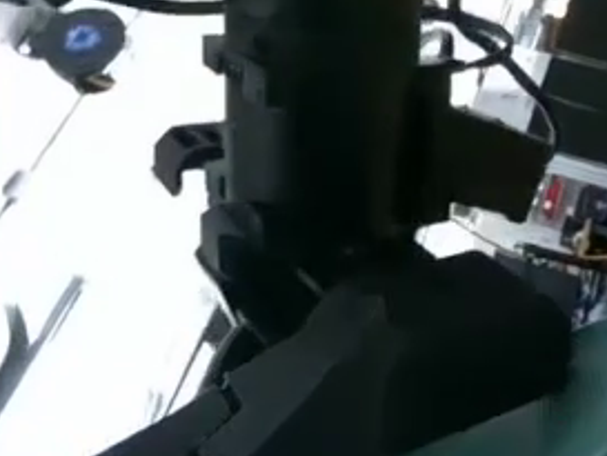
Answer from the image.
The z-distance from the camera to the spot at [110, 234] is 3.17m.
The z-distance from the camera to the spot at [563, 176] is 4.97m.
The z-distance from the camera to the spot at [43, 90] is 2.90m.
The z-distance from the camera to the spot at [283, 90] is 0.19m.
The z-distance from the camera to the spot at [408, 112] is 0.21m.
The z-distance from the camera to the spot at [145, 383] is 3.21m.
